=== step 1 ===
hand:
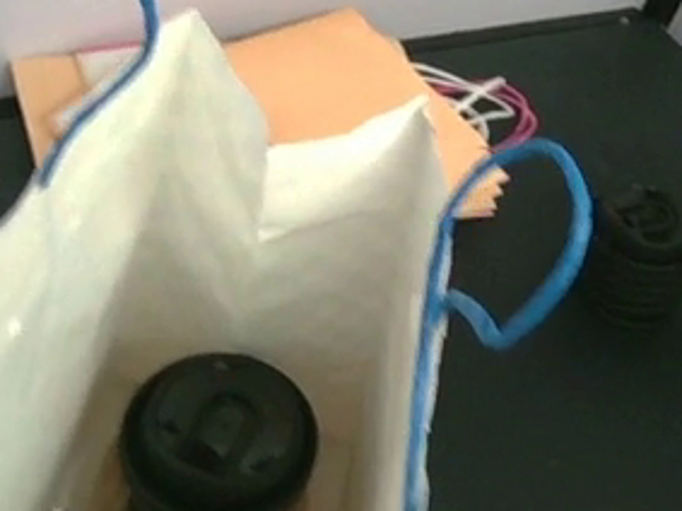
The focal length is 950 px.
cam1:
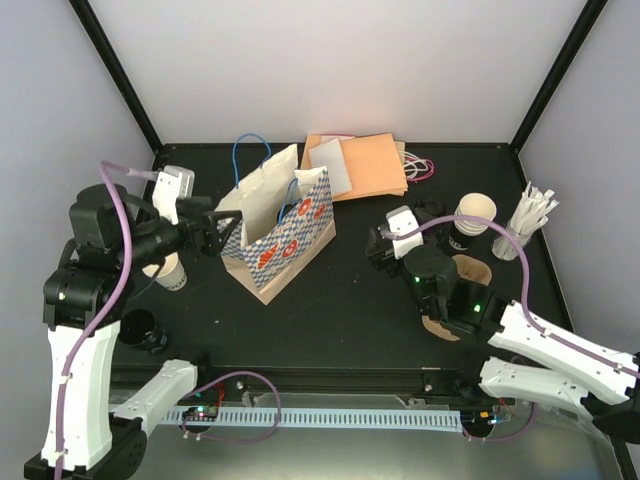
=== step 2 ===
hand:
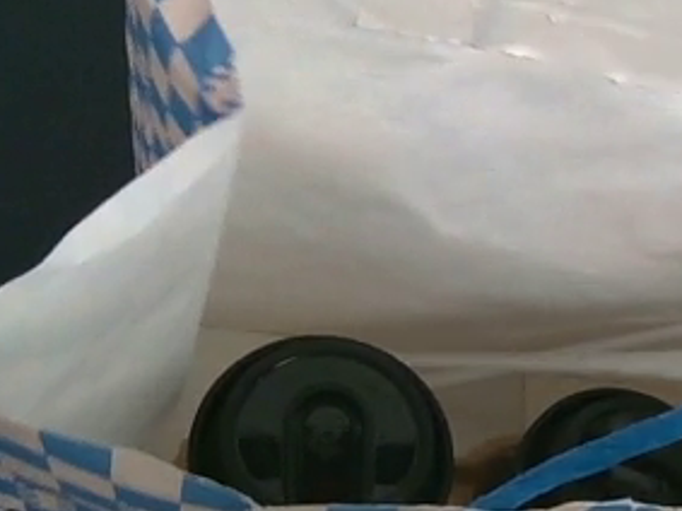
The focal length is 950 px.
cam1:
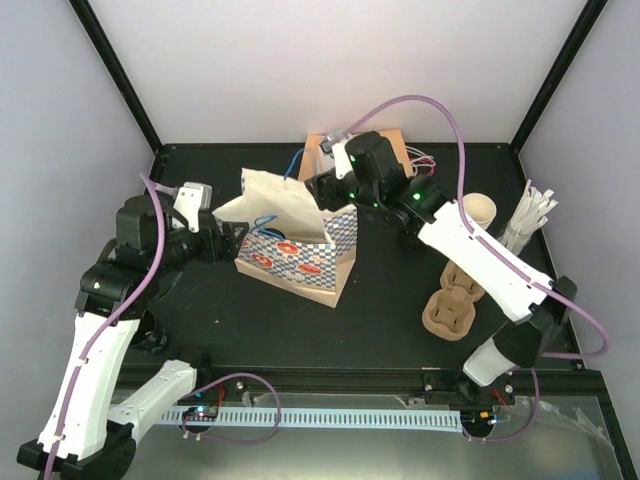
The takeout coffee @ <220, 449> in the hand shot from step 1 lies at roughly 0.426 metres from the camera.
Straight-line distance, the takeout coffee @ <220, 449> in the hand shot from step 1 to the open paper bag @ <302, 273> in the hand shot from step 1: 0.085 metres.
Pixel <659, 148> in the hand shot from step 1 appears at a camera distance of 0.843 metres.
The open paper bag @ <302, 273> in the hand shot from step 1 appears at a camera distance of 0.427 metres.
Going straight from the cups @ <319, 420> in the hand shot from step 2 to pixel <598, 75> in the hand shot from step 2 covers 0.142 metres.
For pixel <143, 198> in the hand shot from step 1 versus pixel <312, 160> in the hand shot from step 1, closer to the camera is pixel <312, 160> in the hand shot from step 1.
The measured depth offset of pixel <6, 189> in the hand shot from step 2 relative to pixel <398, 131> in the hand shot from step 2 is 0.192 metres.
